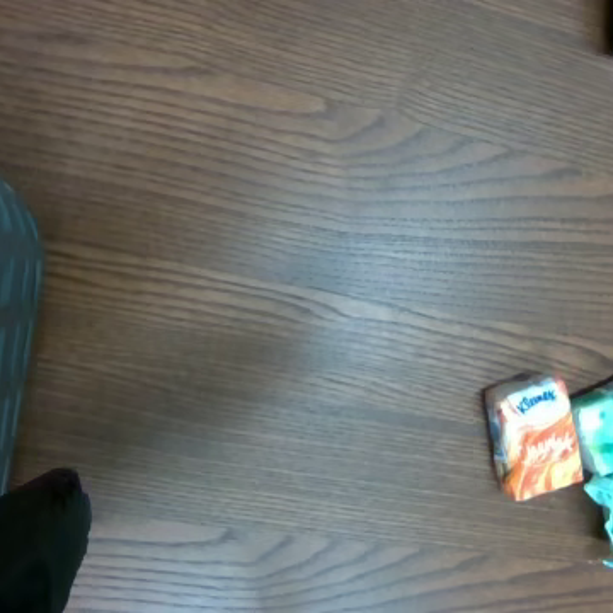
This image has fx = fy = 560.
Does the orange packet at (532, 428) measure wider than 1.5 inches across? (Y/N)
Y
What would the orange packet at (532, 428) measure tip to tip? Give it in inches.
3.1 inches
